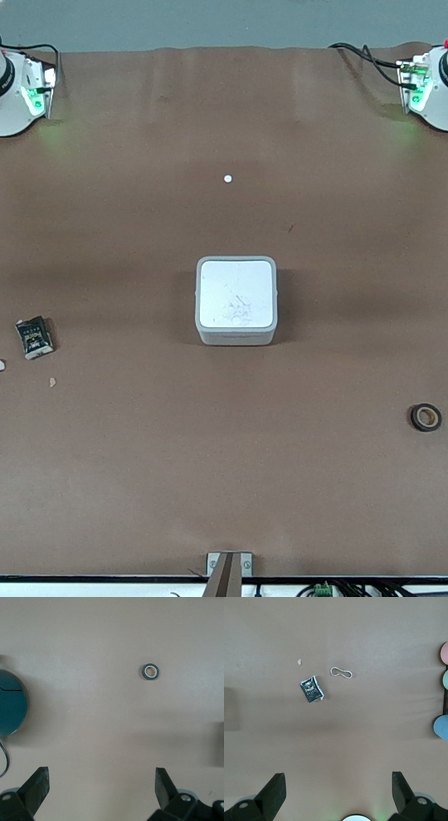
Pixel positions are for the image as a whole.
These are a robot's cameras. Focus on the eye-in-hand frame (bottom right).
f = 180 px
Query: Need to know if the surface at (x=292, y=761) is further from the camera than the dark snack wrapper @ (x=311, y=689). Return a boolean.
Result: True
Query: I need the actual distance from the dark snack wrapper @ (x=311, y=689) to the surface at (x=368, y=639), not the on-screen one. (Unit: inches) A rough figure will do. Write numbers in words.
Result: Nine inches.
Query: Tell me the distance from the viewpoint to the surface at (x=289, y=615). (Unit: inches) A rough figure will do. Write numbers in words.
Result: Twenty-three inches.
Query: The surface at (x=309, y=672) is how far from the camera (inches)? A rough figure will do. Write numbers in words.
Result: Twenty-four inches.
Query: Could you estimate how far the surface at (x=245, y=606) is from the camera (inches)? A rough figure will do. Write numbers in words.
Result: Twenty-three inches.
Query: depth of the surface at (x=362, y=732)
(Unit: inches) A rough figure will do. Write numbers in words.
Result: Twenty-five inches.
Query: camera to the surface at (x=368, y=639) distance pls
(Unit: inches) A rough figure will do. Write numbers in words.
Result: Twenty-two inches.
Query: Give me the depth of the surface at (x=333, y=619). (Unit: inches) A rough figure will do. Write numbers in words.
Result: Twenty-two inches.
